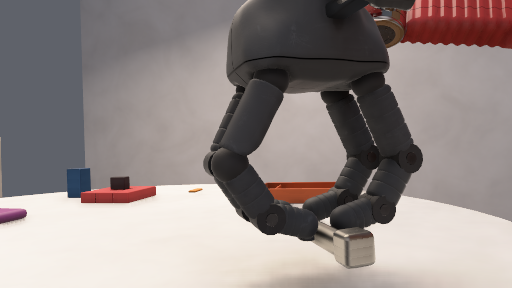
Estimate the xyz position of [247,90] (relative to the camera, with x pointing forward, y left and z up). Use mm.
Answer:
(178, 4, 27)

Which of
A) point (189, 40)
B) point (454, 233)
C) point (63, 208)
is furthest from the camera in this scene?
point (189, 40)

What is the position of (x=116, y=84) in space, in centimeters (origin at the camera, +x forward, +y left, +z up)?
(314.6, 126.0, 53.7)

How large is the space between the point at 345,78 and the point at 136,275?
0.609 feet

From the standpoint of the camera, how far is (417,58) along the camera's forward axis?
2571 mm

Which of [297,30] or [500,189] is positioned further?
[500,189]

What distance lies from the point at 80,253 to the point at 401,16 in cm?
68.6

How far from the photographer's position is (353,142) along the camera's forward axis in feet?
0.77

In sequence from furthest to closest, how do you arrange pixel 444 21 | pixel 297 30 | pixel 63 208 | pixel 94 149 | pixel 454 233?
pixel 94 149 > pixel 444 21 > pixel 63 208 > pixel 454 233 > pixel 297 30

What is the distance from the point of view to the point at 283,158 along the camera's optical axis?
9.184ft

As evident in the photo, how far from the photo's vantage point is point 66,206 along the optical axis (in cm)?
55.4

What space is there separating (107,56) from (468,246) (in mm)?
3383

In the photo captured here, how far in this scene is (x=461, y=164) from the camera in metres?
2.50

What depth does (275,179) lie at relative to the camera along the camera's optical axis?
281.4 centimetres

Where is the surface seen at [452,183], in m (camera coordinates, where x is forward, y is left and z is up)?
(2.518, -1.420, -0.285)

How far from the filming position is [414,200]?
49.3cm

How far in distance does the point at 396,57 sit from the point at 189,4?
5.747ft

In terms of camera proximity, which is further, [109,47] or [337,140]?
[109,47]

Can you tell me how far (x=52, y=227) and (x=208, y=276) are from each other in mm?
265

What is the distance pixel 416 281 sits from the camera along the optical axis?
208 millimetres

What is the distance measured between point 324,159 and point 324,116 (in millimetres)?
336

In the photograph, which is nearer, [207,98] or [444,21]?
[444,21]

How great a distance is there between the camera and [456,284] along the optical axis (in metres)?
0.20
